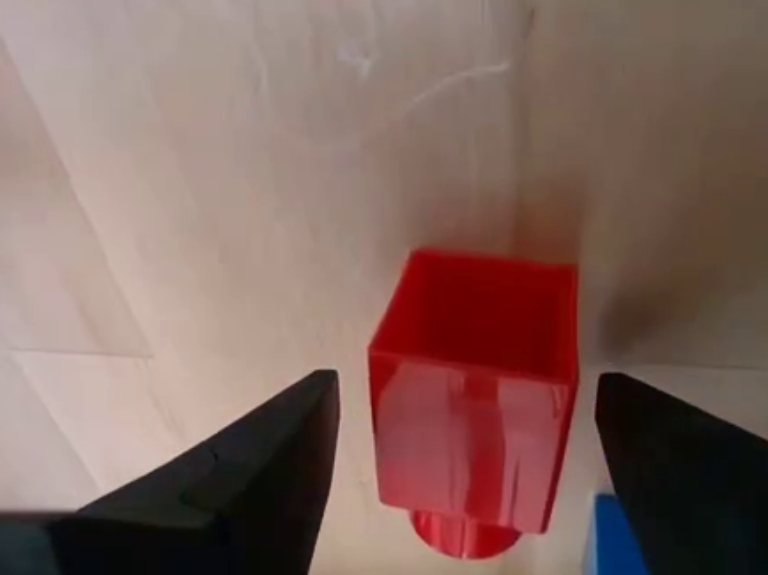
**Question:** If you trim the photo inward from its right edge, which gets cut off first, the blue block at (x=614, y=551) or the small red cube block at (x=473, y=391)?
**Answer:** The blue block.

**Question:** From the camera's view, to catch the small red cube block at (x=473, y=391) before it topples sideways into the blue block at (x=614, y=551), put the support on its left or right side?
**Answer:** Right.

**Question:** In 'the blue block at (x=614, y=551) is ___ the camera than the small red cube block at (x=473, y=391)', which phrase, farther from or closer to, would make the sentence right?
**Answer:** Farther from.

